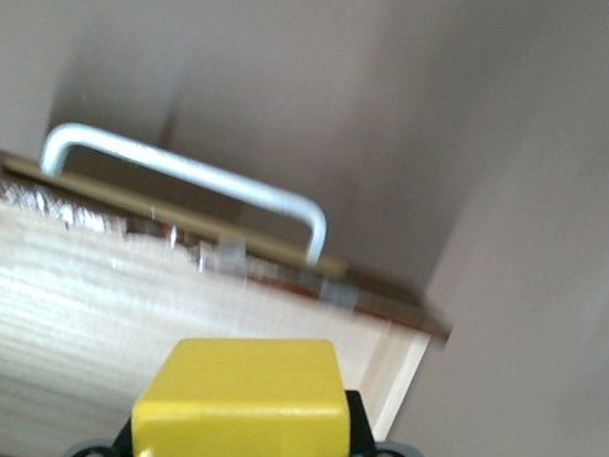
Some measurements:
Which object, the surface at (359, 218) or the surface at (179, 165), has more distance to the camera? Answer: My answer is the surface at (359, 218).
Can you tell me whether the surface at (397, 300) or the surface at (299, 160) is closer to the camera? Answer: It's the surface at (397, 300).
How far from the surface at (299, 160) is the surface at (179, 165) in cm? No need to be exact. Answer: approx 16 centimeters
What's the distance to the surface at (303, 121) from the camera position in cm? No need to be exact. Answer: 42 centimeters from the camera.
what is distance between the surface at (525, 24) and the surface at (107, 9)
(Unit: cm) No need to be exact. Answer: About 34 centimeters.
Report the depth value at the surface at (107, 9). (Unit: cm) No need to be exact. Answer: Somewhere near 39 centimeters.
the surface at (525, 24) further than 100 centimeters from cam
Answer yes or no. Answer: no
